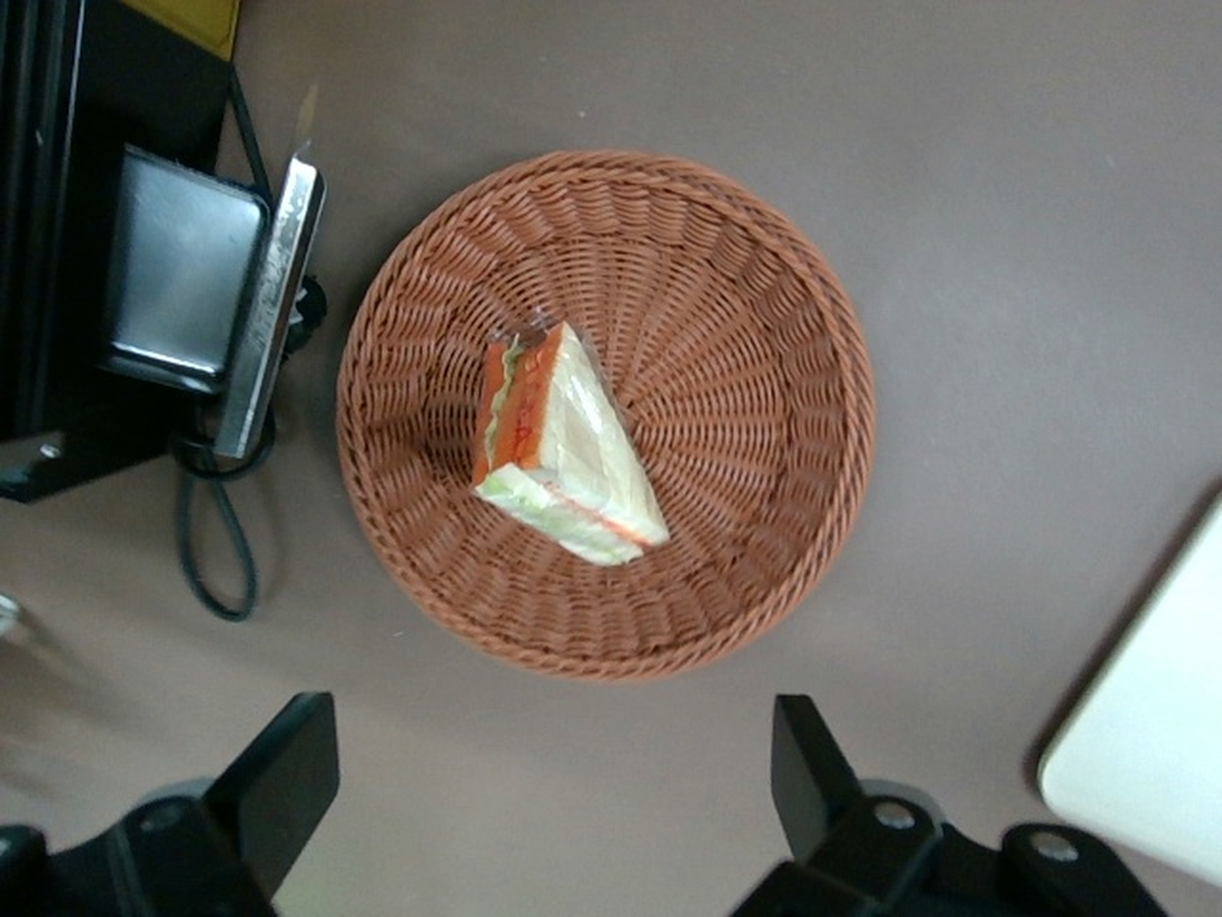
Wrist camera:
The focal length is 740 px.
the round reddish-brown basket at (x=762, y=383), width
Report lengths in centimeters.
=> That'd be about 28.9 cm.
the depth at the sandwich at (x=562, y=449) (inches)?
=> Estimated at 13.4 in.
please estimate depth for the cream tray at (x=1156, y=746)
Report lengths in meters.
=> The depth is 0.499 m.
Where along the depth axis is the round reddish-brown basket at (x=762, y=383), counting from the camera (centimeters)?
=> Close to 43.4 cm.
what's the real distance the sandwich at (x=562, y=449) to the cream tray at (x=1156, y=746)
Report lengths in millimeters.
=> They're about 465 mm apart.
